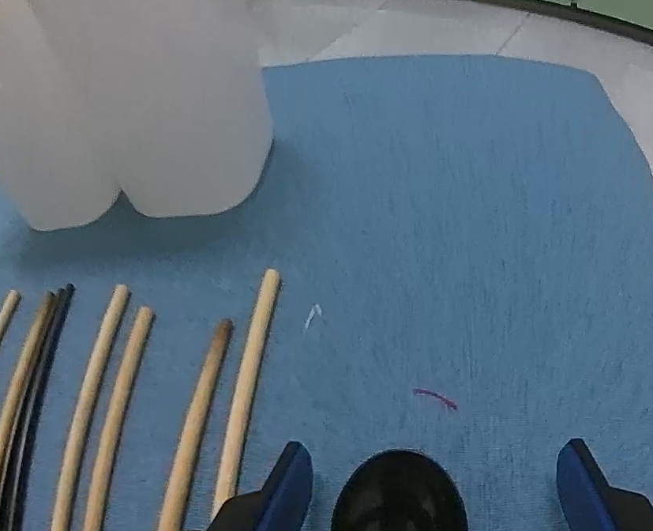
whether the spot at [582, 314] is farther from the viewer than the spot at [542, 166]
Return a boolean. false
